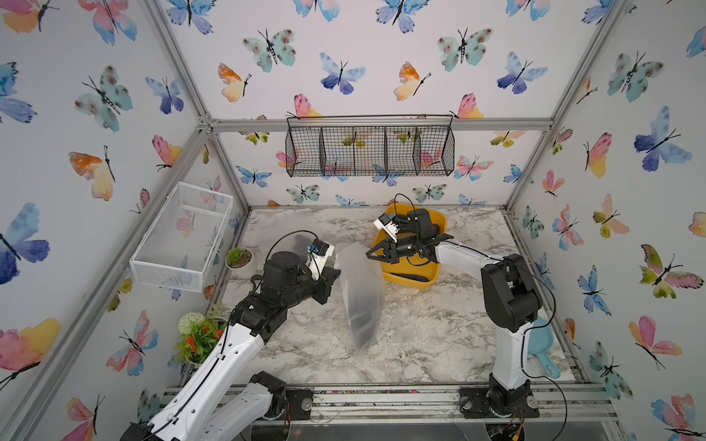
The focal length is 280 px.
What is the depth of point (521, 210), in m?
1.202
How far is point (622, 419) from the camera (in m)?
0.729
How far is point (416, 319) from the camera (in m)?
0.910
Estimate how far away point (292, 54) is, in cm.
81.2
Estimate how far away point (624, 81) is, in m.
0.711
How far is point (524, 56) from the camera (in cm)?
81.7
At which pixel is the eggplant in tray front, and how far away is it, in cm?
(422, 279), 96.1 cm
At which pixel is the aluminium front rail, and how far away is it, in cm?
(430, 405), 76.4 cm
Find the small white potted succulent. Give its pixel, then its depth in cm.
(237, 260), 94.7 cm
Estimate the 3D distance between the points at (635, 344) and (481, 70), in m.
0.846
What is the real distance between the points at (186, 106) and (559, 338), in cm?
139.3
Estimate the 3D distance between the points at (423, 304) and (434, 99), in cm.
68.3
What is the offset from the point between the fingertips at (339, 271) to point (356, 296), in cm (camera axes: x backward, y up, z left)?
-4.3, -7.9, -4.3
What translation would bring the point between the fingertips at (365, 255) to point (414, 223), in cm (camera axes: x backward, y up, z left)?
6.6, 9.6, -14.0
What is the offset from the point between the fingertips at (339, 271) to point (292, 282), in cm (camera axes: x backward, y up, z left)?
16.5, -0.1, 8.3
